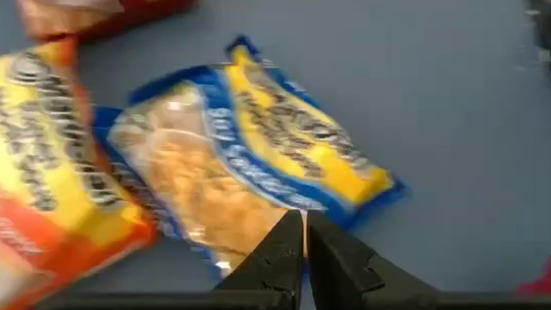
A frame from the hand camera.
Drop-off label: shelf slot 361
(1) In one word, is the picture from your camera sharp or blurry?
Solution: Blurry
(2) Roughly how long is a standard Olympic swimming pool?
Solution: An Olympic swimming pool is 50 metres long.
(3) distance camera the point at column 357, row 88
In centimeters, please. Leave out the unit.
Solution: 22.4
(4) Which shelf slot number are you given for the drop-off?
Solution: The drop-off is shelf slot 361.
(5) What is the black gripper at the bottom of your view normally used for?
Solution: Grasping and holding objects
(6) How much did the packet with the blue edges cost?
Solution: Can't tell from the photo
